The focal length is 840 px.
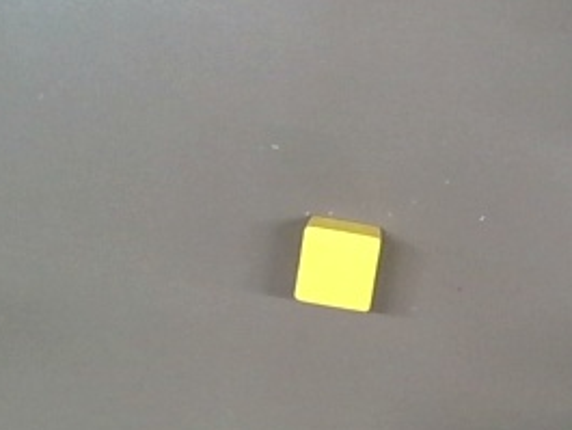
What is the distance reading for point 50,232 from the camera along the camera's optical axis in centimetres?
60.5

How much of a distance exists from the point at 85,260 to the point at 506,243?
0.970 feet

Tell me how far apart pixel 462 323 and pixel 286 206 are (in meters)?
0.15

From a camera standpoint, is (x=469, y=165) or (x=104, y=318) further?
(x=104, y=318)

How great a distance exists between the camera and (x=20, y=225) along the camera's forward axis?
1.990 feet

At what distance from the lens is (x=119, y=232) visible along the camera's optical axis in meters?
0.60

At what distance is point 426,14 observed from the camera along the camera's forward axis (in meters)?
0.55

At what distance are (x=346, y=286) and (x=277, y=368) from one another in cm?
10.0

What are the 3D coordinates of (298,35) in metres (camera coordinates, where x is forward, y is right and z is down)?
(0.566, 0.009, -0.122)

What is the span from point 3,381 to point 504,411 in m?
0.36

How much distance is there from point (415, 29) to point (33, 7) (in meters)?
0.26

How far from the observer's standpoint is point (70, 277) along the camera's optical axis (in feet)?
2.00

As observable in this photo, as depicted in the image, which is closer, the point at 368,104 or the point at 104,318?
the point at 368,104

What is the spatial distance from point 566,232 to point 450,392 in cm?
14.0

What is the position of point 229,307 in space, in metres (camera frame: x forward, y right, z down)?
(0.598, -0.038, 0.065)

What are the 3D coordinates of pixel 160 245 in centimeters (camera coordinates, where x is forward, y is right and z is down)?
(59.7, -8.6, 2.1)

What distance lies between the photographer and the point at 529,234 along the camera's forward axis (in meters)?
0.57

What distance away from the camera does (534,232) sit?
0.57 metres

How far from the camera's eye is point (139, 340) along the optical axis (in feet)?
2.00

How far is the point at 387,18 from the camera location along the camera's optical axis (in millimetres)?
557
